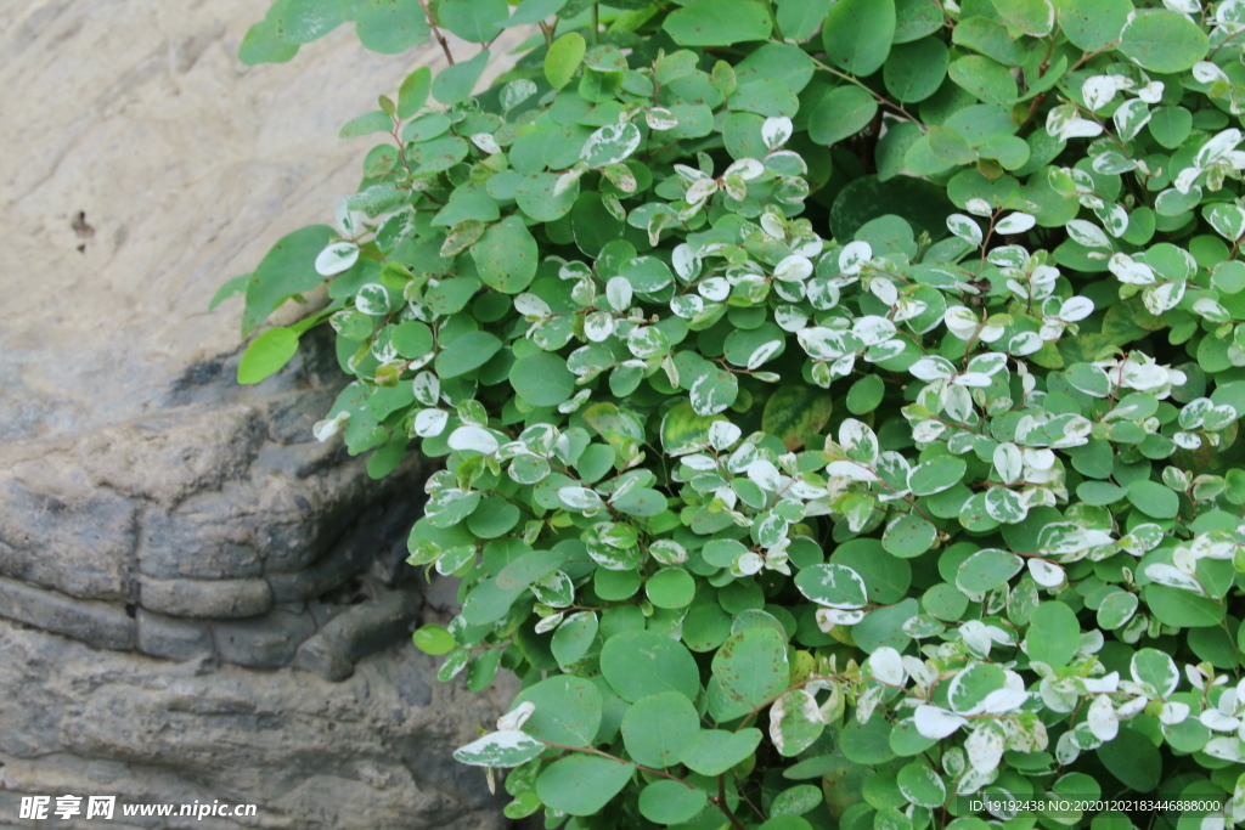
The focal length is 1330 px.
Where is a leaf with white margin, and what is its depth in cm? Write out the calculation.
Location: (501, 749)
Opposite edges: (455, 756), (545, 743)
Size in pixels = sqrt((545 - 455)^2 + (756 - 743)^2) = 91 px
Real size ≈ 3.8 cm
Distance from the camera = focal length * real size / size in pixels = 1330 * 3.8 / 91 = 55.5 cm
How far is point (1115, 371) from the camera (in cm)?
62.6
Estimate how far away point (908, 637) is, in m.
0.595
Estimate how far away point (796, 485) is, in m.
0.611
